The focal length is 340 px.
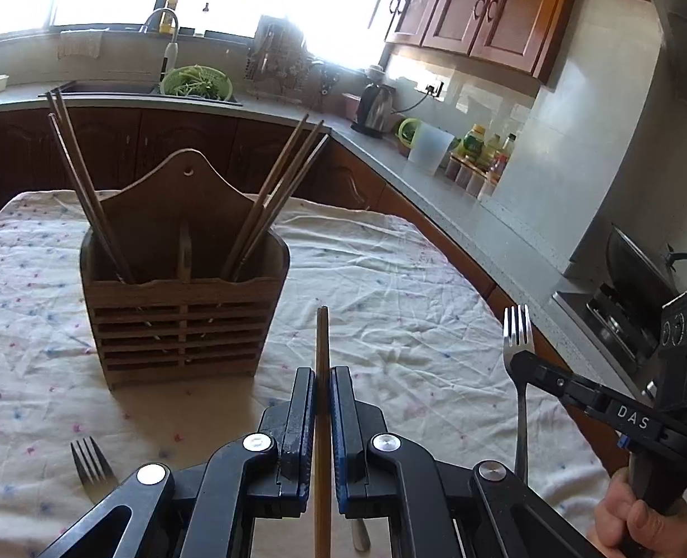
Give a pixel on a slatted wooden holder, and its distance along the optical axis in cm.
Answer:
[185, 325], 23.2 cm

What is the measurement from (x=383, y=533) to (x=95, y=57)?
6.142ft

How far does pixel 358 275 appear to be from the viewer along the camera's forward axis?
51.7 cm

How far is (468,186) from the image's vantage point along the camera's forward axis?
1.11m

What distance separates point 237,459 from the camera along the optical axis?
0.07m

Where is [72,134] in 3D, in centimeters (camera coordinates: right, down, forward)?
(-17.4, -9.7, 15.7)

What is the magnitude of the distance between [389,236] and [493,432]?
1.348 ft

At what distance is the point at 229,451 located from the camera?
69mm

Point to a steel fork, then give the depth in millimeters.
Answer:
[518,336], 219 millimeters

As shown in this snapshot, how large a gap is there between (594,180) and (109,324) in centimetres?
99.3

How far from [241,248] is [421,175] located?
0.89 meters

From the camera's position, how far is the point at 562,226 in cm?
78.4

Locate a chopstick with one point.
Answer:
[322, 348]

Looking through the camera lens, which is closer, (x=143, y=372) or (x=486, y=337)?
(x=143, y=372)

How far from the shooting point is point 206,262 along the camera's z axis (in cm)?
26.7

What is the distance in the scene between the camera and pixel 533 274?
67.8 centimetres

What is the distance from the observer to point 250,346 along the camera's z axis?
0.28 meters

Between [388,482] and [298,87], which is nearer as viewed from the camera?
[388,482]

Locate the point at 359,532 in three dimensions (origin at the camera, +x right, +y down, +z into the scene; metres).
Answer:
(0.017, 0.197, 0.215)

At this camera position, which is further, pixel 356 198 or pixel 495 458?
pixel 356 198
